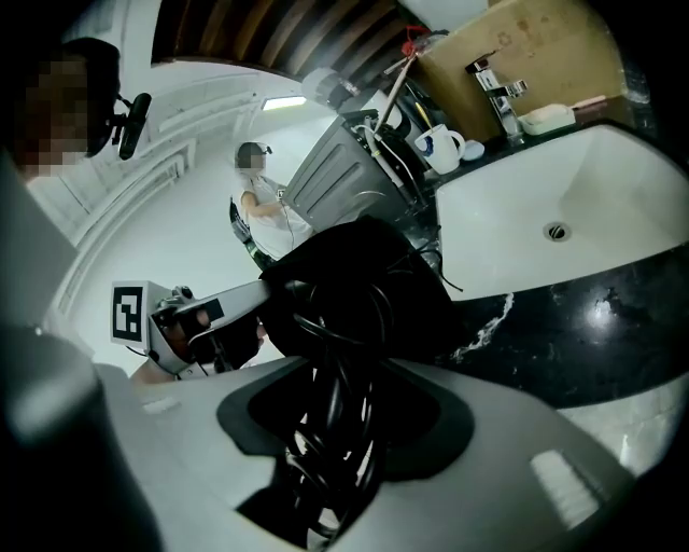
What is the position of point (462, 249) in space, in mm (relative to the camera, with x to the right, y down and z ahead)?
(148, -30, 175)

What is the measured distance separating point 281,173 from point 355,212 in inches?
89.24

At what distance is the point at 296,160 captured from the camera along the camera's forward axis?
2.462 m

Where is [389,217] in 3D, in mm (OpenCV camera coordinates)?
(110, -136, 372)

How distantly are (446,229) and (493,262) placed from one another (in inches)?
3.86

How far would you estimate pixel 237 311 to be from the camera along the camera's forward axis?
0.139 m

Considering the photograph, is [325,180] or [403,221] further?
[325,180]

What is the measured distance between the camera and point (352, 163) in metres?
0.549

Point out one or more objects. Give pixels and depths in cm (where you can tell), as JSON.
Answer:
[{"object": "mug", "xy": [440, 146], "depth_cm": 25.0}, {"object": "faucet", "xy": [497, 87]}, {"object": "black counter", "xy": [603, 325]}]

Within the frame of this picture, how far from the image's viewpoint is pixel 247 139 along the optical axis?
76.57 inches

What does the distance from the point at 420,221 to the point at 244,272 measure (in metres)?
1.966

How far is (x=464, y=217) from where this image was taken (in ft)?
0.668

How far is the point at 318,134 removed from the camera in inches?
112.43

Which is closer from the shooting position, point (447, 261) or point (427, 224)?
point (447, 261)

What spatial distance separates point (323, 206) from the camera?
765 mm

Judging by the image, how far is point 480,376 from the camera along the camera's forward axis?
0.088 meters

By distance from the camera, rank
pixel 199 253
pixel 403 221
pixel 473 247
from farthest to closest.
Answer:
pixel 199 253 > pixel 403 221 > pixel 473 247

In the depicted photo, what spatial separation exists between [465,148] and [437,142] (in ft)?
0.210
